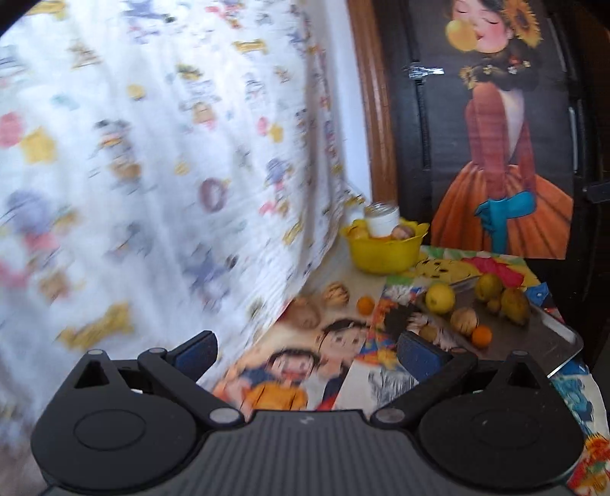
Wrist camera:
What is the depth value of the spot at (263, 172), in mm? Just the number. 340
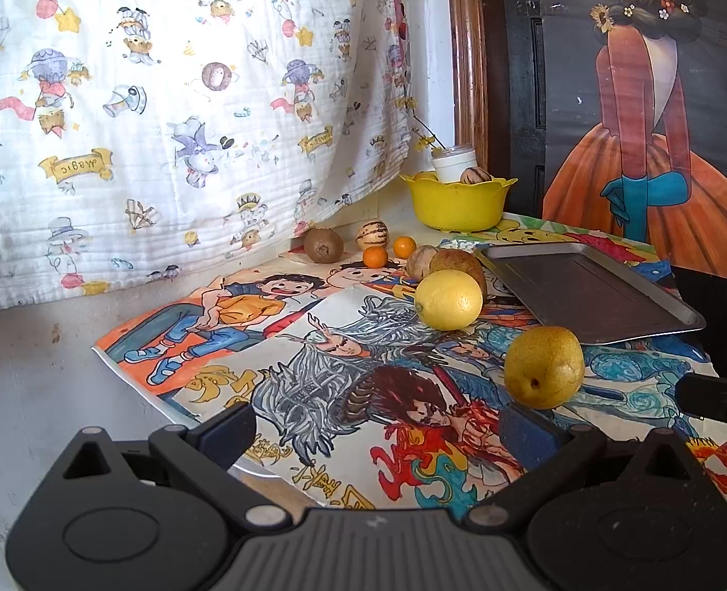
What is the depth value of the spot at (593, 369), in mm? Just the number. 256
